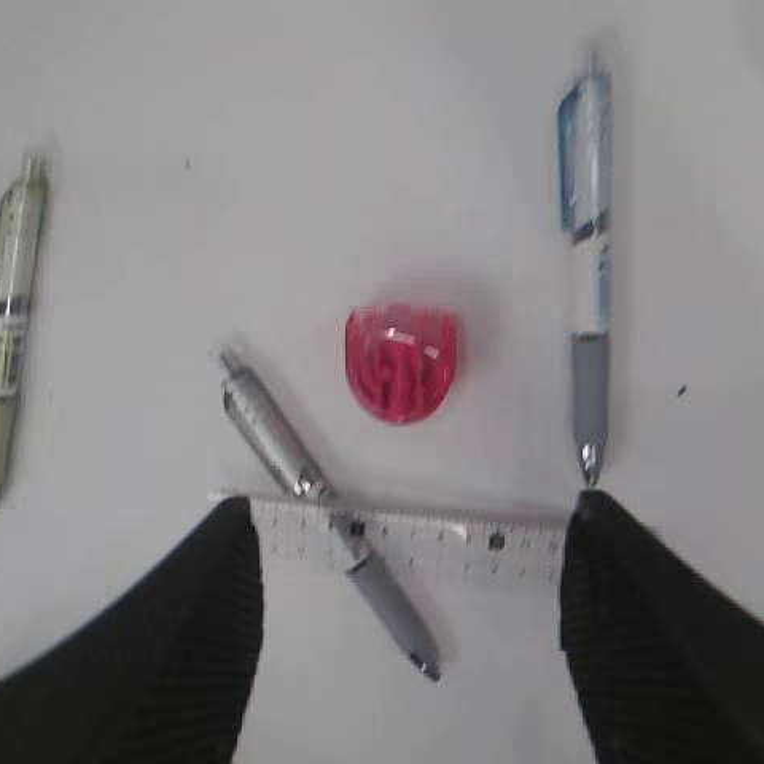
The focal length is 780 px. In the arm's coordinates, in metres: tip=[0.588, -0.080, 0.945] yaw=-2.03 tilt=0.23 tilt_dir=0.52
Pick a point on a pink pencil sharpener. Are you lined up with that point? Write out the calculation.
Pink pencil sharpener: at (403, 363)
Where the gripper would land: (485, 296)
Gap right in the image ≈ -0.025 m
Gap up in the image ≈ -0.020 m
Image right, in the arm's axes = (cos(yaw), sin(yaw)) = (cos(-2.03), sin(-2.03)) = (-0.443, -0.896)
Image up, in the arm's axes = (-sin(yaw), cos(yaw)) = (0.896, -0.443)
Move = gap right × image right + gap up × image up = -0.025 × (-0.443, -0.896) + (-0.020) × (0.896, -0.443) = (-0.007, 0.031) m
Goal = tip + move = (0.588, -0.080) + (-0.007, 0.031) = (0.581, -0.049) m
Distance to move = √((-0.007)² + 0.031²) = 0.032 m
Lined up (within 0.02 m)? 0.032 ≥ 0.02, so no
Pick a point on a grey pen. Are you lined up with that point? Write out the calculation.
Grey pen: at (319, 502)
Where the gripper would land: (485, 296)
Gap right in the image ≈ -0.056 m
Gap up in the image ≈ -0.076 m
Image right, in the arm's axes = (cos(yaw), sin(yaw)) = (cos(-2.03), sin(-2.03)) = (-0.443, -0.896)
Image up, in the arm's axes = (-sin(yaw), cos(yaw)) = (0.896, -0.443)
Move = gap right × image right + gap up × image up = -0.056 × (-0.443, -0.896) + (-0.076) × (0.896, -0.443) = (-0.043, 0.084) m
Goal = tip + move = (0.588, -0.080) + (-0.043, 0.084) = (0.545, 0.004) m
Distance to move = √((-0.043)² + 0.084²) = 0.094 m
Lined up (within 0.02 m)? 0.094 ≥ 0.02, so no
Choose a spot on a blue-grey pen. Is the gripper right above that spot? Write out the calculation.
Blue-grey pen: at (586, 293)
Where the gripper would land: (485, 296)
Gap right in the image ≈ 0.034 m
Gap up in the image ≈ 0.004 m
Image right, in the arm's axes = (cos(yaw), sin(yaw)) = (cos(-2.03), sin(-2.03)) = (-0.443, -0.896)
Image up, in the arm's axes = (-sin(yaw), cos(yaw)) = (0.896, -0.443)
Move = gap right × image right + gap up × image up = 0.034 × (-0.443, -0.896) + 0.004 × (0.896, -0.443) = (-0.011, -0.032) m
Goal = tip + move = (0.588, -0.080) + (-0.011, -0.032) = (0.577, -0.112) m
Distance to move = √((-0.011)² + (-0.032)²) = 0.034 m
Lined up (within 0.02 m)? 0.034 ≥ 0.02, so no
